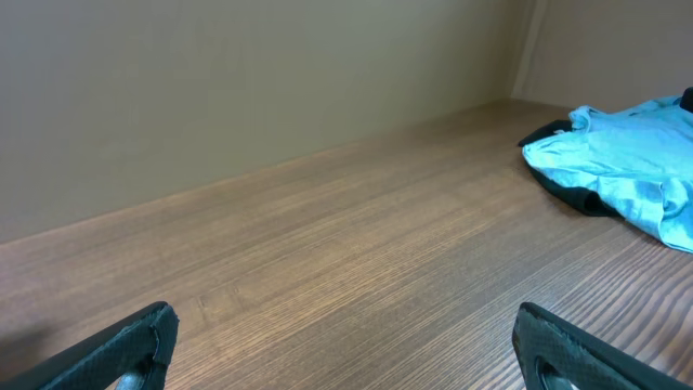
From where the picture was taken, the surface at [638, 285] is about 34.1 cm away.
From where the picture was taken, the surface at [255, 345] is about 30.6 cm away.
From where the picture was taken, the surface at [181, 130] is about 54.7 cm away.
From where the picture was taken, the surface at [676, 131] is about 54.7 cm away.
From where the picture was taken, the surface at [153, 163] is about 54.3 cm away.
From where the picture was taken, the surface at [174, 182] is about 57.5 cm away.
